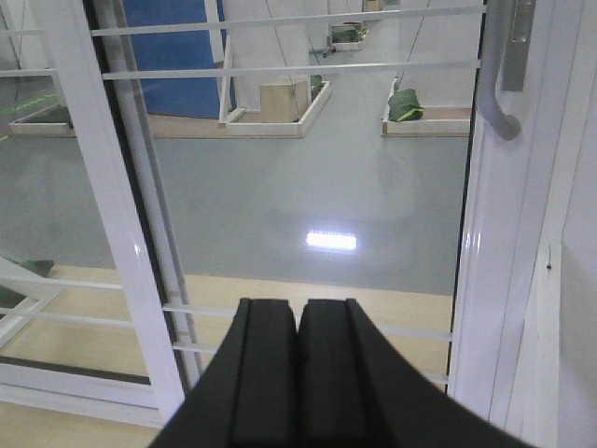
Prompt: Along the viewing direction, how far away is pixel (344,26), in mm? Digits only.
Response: 616

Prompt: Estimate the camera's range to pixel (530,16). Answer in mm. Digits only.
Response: 554

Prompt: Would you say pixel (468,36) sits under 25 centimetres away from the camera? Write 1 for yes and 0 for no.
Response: 0

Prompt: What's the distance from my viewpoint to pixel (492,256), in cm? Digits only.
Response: 70.9

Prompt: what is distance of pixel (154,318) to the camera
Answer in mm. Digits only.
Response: 955

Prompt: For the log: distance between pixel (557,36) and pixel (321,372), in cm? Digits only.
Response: 60.9

